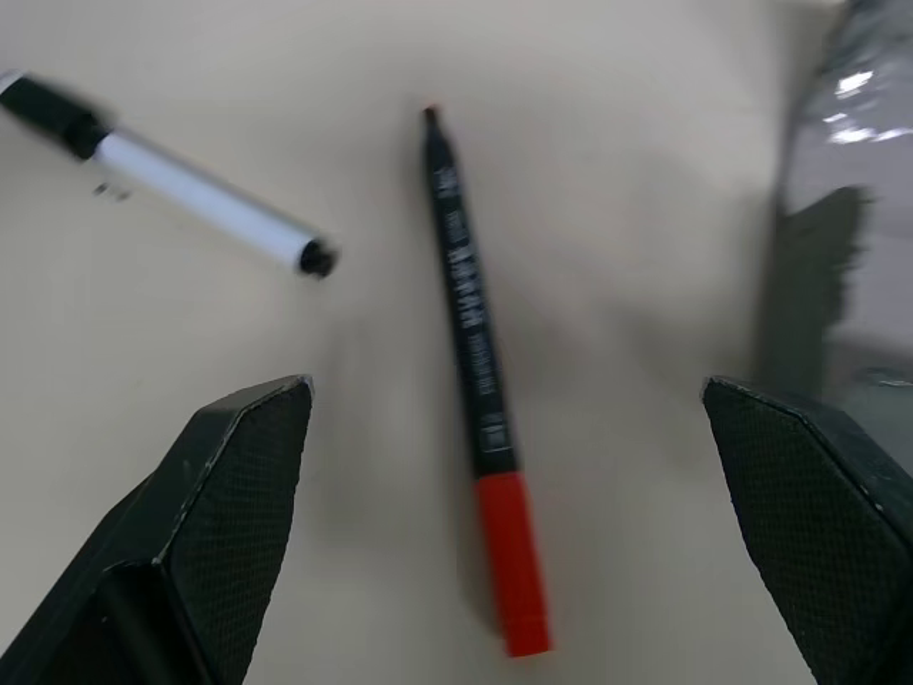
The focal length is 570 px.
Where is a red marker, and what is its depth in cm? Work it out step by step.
Pixel: (471, 358)
Opposite edges: (433, 105), (529, 655)
Apparent span = √((529 - 433)² + (655 - 105)²) = 558 px
Real span ≈ 13.2 cm
Distance from the camera = focal length × real span / apparent span = 570 × 13.2 / 558 = 13.5 cm
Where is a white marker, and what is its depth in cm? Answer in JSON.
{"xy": [200, 200], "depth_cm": 14.7}
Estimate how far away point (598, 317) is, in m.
0.137
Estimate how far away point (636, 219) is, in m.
0.146
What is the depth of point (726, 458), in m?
0.094
